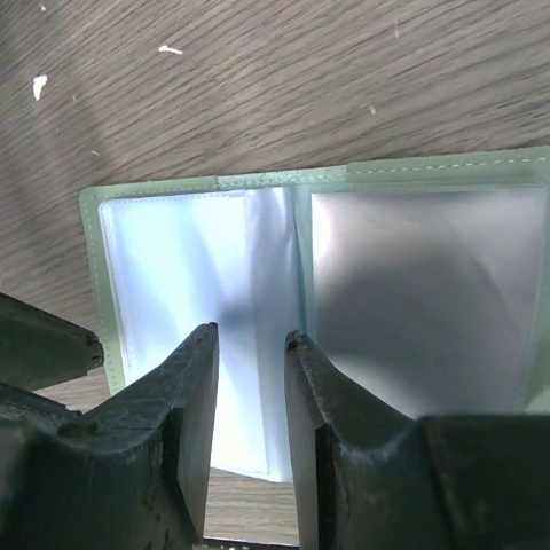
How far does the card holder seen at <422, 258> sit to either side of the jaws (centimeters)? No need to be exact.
Right: 5 centimeters.
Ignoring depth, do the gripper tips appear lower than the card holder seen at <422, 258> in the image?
Yes.
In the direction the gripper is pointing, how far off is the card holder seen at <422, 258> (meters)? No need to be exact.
0.01 meters.
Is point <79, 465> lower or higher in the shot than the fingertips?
Lower.
